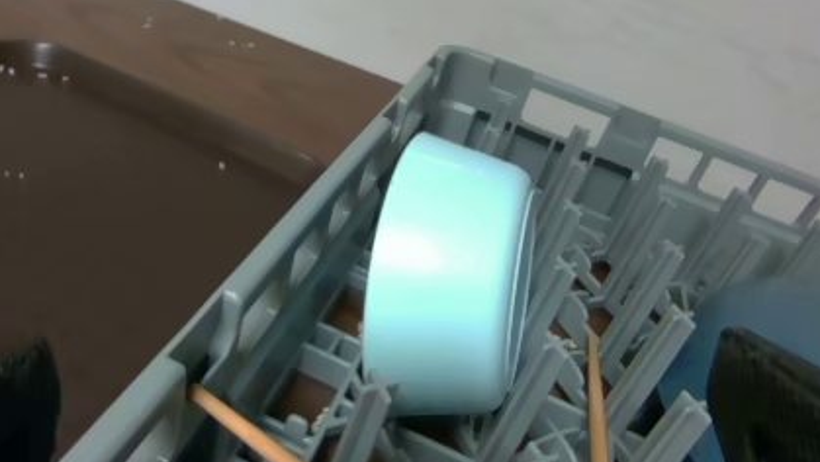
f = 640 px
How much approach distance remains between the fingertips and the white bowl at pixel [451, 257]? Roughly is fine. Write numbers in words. Eleven centimetres
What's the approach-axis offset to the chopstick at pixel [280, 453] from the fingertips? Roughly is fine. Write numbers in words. Six centimetres
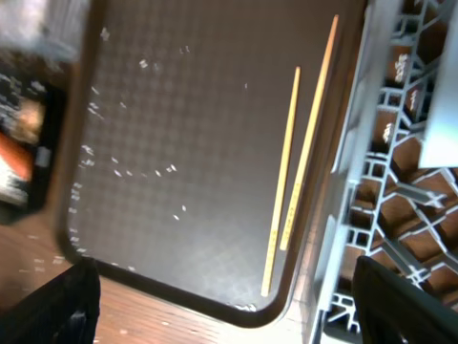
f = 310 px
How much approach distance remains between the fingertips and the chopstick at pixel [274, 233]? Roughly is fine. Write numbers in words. Twenty centimetres
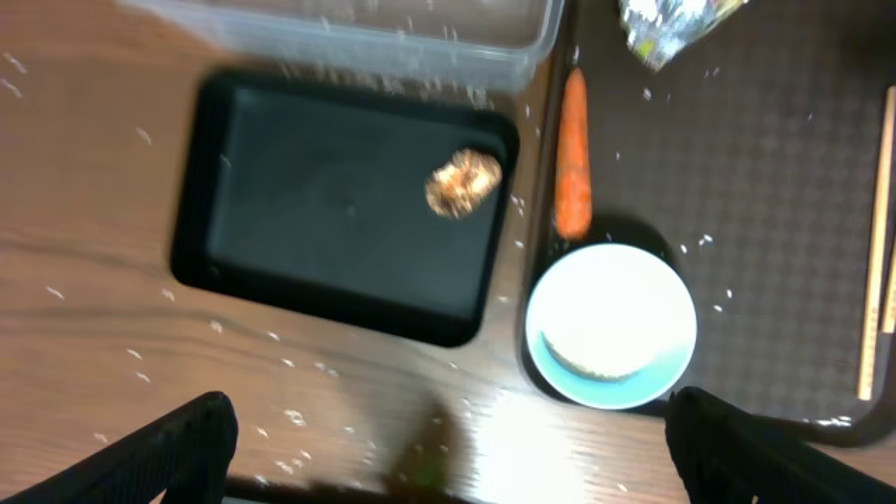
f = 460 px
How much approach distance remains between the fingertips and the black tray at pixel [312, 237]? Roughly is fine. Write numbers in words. Twenty-nine centimetres
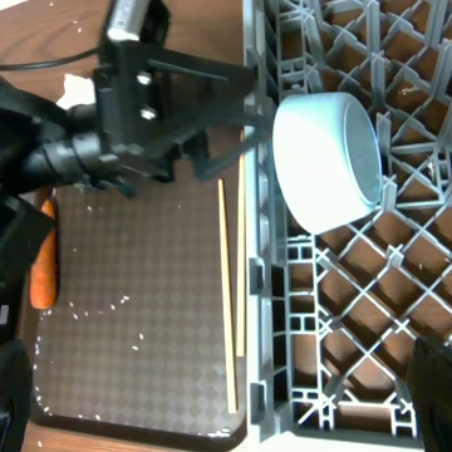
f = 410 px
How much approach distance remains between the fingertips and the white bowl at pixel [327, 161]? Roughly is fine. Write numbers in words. Twenty-one centimetres
